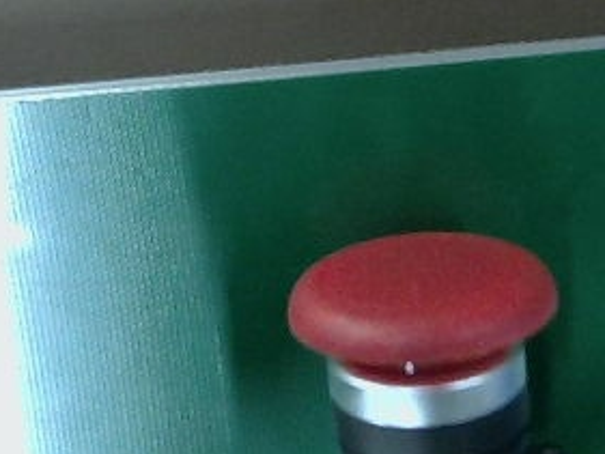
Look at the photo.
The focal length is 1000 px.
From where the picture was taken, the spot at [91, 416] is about 7.1in away.
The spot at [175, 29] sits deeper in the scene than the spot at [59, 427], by 2.0in.
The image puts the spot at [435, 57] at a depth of 6.4in.
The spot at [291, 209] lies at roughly 6.6in from the camera.
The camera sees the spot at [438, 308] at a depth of 5.8in.
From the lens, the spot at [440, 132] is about 6.4in away.
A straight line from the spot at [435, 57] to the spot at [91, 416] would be 3.4in long.
